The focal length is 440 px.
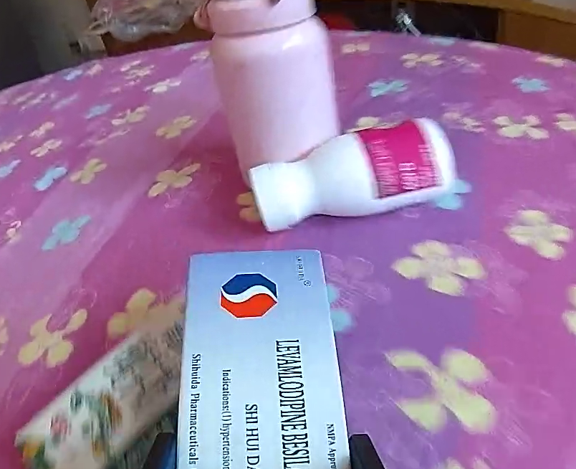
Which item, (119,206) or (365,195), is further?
(119,206)

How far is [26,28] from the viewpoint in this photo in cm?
156.5

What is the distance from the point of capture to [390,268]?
22.9 cm

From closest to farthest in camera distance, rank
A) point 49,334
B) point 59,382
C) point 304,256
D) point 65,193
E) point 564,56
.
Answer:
point 304,256, point 59,382, point 49,334, point 65,193, point 564,56

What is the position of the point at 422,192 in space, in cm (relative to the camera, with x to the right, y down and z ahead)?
(7.5, -2.6, 24.1)

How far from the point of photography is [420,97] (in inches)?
15.03

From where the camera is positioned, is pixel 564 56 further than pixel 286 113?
Yes

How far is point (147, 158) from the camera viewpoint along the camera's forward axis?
14.58 inches

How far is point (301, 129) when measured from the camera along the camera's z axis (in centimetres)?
25.5

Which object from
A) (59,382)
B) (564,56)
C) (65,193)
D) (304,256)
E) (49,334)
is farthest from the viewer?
(564,56)

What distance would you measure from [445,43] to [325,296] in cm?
48.8

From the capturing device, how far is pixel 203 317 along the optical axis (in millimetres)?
131

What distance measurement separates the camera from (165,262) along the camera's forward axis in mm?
261

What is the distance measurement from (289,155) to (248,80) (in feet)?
0.17

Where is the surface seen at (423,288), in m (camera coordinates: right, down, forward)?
(0.069, 0.025, 0.216)

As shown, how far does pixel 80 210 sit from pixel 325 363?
28.2cm

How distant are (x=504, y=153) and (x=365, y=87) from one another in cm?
15.7

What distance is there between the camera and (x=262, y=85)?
0.24 metres

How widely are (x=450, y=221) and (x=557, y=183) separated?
9.9 centimetres

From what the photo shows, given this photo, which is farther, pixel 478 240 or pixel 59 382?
pixel 478 240

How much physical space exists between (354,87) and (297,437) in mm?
370

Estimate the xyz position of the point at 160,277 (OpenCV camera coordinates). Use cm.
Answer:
(-7.5, 2.4, 25.2)

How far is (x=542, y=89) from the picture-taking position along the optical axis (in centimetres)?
38.5
